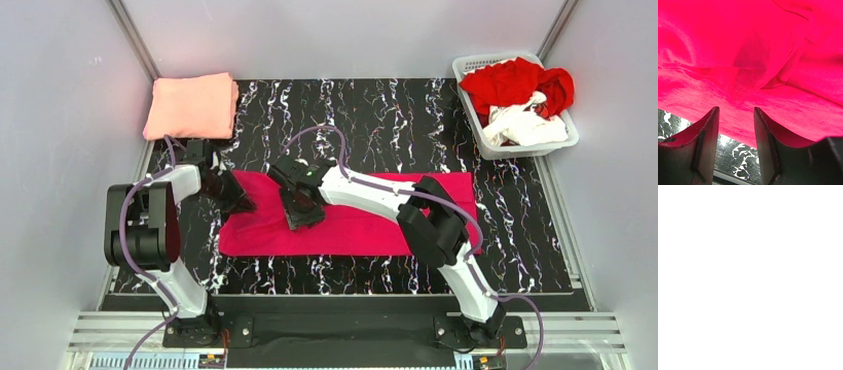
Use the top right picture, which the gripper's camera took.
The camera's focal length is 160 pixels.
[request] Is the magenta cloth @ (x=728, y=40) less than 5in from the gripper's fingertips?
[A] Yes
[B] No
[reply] A
